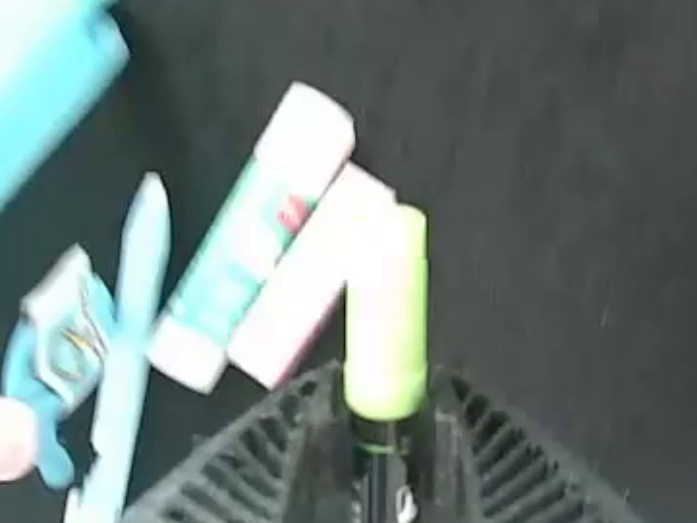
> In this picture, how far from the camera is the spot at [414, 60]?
26.1 cm.
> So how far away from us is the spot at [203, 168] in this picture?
26.3 cm.
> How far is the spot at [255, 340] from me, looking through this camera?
24.0 cm.
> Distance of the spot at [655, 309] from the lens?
24.3 cm.
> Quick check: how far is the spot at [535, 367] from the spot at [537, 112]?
7.5 cm.
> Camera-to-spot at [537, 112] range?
25.4 cm.
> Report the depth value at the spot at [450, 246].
25.2 cm.
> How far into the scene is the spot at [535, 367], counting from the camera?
24.5 cm.
